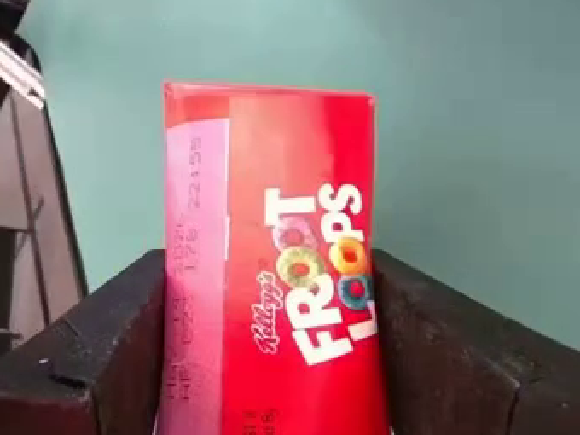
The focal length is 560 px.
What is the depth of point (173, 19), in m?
0.349
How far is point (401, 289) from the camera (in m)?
0.086
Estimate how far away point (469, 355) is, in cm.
6.7
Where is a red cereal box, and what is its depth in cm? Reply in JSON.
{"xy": [272, 427], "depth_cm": 8.2}
